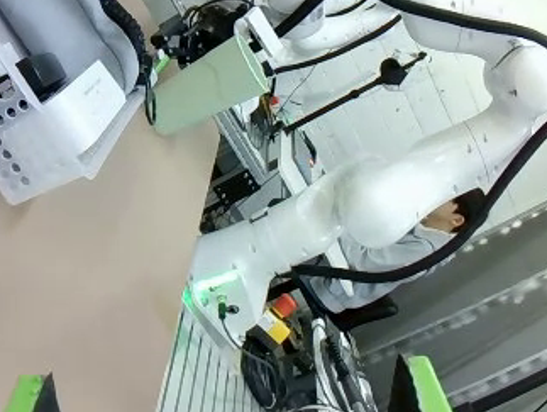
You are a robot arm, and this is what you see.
viewer distance to pixel [471, 263]: 4047 mm
viewer distance to pixel [244, 392]: 1069 mm
viewer distance to pixel [182, 131]: 920 mm
viewer distance to pixel [41, 287]: 430 mm
viewer distance to pixel [63, 53]: 555 mm
